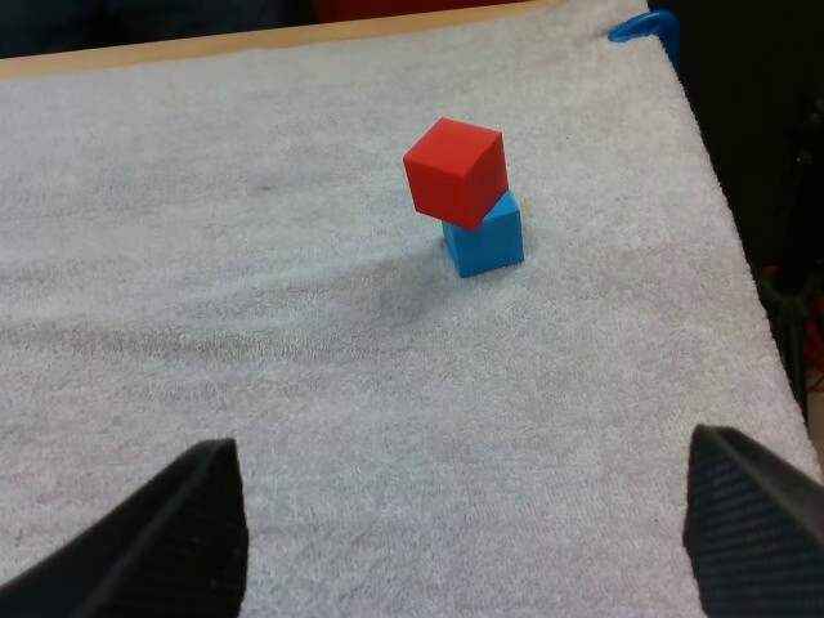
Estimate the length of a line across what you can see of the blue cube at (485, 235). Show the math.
Actual size ~ 4.4 cm
Edge pixels: (448, 248), (521, 224)
Size in pixels = sqrt((521 - 448)**2 + (248 - 224)**2) = 77 px
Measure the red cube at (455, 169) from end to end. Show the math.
Actual size ~ 5.3 cm
Edge pixels: (443, 219), (468, 123)
Size in pixels = sqrt((468 - 443)**2 + (219 - 123)**2) = 99 px
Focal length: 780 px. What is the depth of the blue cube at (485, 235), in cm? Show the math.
Depth = focal length * actual size / size in pixels = 780 * 4.4 / 77 = 44.6 cm
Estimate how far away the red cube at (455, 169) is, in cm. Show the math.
Depth = focal length * actual size / size in pixels = 780 * 5.3 / 99 = 41.8 cm
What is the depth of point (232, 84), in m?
0.649
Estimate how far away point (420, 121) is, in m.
0.581
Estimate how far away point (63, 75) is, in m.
0.690
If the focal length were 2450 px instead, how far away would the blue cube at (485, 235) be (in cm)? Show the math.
Depth = focal length * actual size / size in pixels = 2450 * 4.4 / 77 = 140.0 cm
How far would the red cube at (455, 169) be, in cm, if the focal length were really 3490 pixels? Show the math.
Depth = focal length * actual size / size in pixels = 3490 * 5.3 / 99 = 186.8 cm
